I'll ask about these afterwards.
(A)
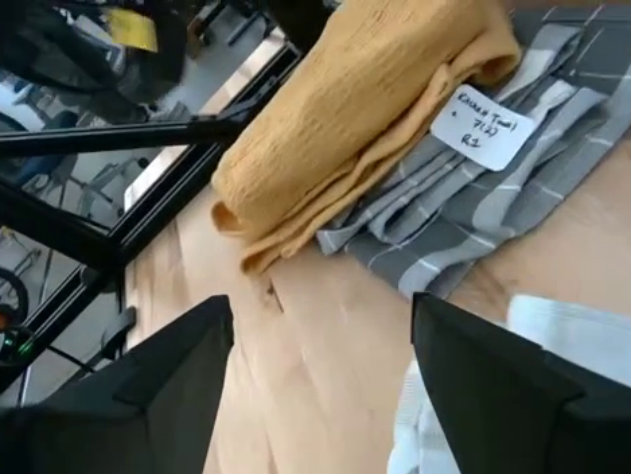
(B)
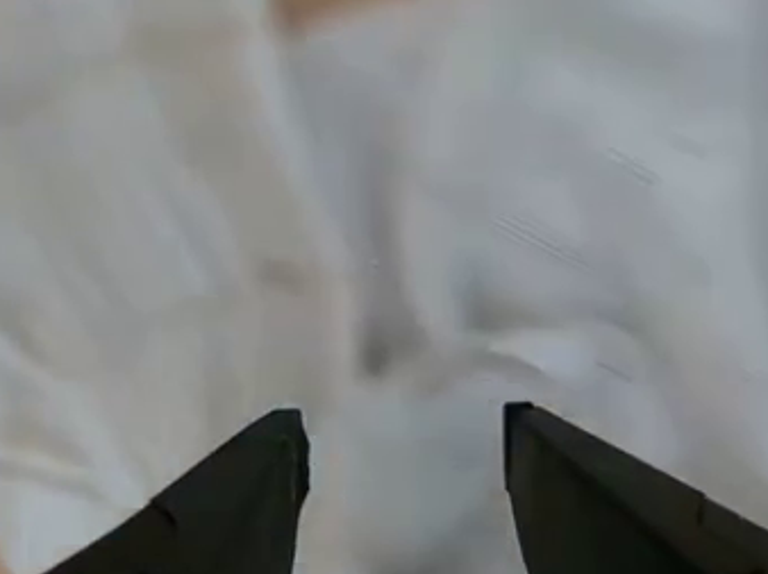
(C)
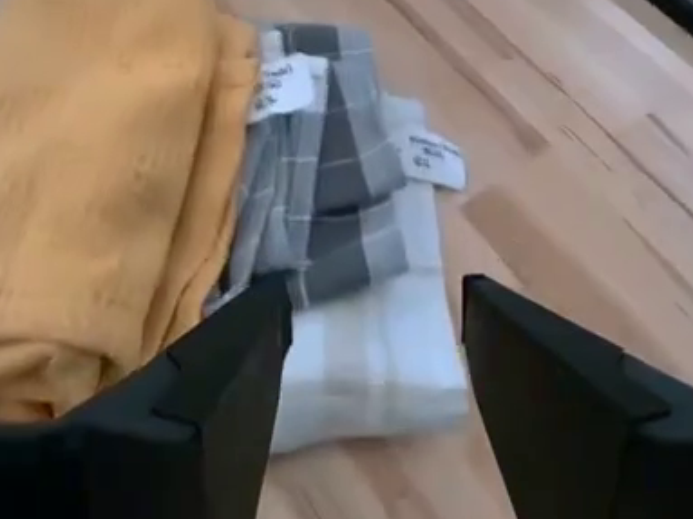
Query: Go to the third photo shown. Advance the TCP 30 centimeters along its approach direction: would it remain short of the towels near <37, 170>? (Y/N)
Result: N.
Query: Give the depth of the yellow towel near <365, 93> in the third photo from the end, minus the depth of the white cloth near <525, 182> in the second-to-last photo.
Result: 11.6 centimeters.
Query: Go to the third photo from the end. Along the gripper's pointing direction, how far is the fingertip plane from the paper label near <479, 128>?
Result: 16.6 centimeters.
